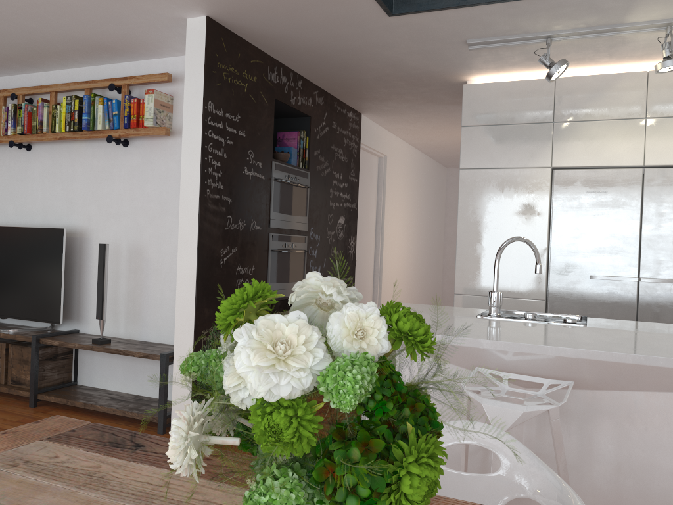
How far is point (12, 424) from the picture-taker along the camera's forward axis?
12.2 feet

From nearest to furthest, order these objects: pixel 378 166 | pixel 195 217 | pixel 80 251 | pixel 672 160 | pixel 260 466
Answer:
1. pixel 260 466
2. pixel 195 217
3. pixel 672 160
4. pixel 80 251
5. pixel 378 166

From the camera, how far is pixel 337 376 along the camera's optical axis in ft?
1.89

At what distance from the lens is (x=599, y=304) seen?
12.8 feet

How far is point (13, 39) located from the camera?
3883mm

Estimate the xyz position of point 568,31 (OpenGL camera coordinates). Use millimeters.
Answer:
(1319, 1255, -3318)

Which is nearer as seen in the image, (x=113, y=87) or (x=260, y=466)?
(x=260, y=466)

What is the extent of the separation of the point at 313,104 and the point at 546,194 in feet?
6.25

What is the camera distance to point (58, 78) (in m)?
4.55

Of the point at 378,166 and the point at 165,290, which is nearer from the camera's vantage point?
the point at 165,290

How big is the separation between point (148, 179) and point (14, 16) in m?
1.27

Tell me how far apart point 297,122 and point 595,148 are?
2.20 meters

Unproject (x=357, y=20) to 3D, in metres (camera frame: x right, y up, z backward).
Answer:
(0.12, 1.32, -3.31)

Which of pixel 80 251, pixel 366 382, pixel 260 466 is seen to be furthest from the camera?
pixel 80 251

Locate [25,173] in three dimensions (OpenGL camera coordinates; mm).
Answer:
(-2495, 631, -4683)

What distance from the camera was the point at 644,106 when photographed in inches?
149

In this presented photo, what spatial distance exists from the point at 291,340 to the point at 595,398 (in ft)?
6.39

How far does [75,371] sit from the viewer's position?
14.6ft

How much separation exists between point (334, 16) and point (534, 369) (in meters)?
2.18

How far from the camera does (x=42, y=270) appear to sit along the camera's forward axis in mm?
4327

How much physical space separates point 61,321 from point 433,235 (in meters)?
5.37

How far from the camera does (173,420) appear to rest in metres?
0.64

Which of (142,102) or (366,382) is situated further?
(142,102)
